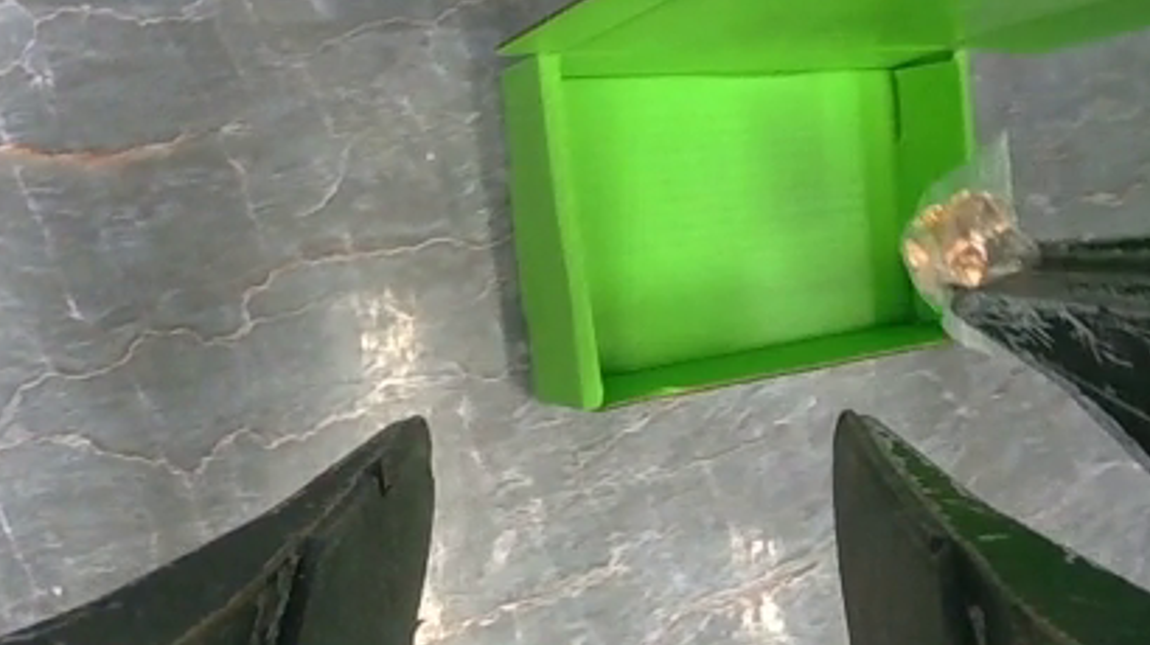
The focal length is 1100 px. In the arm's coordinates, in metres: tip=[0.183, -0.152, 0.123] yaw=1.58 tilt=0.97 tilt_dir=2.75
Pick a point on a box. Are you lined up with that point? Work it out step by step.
Box: at (730, 124)
Going straight down, the gripper lands at: (379, 395)
Gap right in the picture ≈ 0.094 m
Gap up in the picture ≈ 0.068 m
Picture right, in the arm's axes = (cos(yaw), sin(yaw)) = (cos(1.58), sin(1.58)) = (-0.009, 1.000)
Picture up, in the arm's axes = (-sin(yaw), cos(yaw)) = (-1.000, -0.009)
Move = gap right × picture right + gap up × picture up = 0.094 × (-0.009, 1.000) + 0.068 × (-1.000, -0.009) = (-0.069, 0.093) m
Target = tip + move = (0.183, -0.152) + (-0.069, 0.093) = (0.114, -0.059) m
Distance to move = √((-0.069)² + 0.093²) = 0.116 m
Lined up (within 0.02 m)? 0.116 ≥ 0.02, so no
